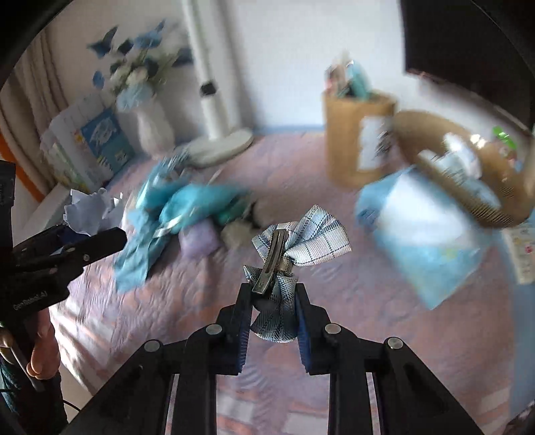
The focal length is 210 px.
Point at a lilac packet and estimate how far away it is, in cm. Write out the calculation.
Location: (199, 239)
Edge pixels: (191, 225), (205, 256)
Span in the image = sqrt((205 - 191)^2 + (256 - 225)^2) = 34 px
Actual span ≈ 3.8 cm
Depth = focal length * actual span / span in the image = 210 * 3.8 / 34 = 23.5 cm
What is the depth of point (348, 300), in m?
0.168
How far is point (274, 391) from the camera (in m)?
0.131
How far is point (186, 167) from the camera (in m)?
0.340
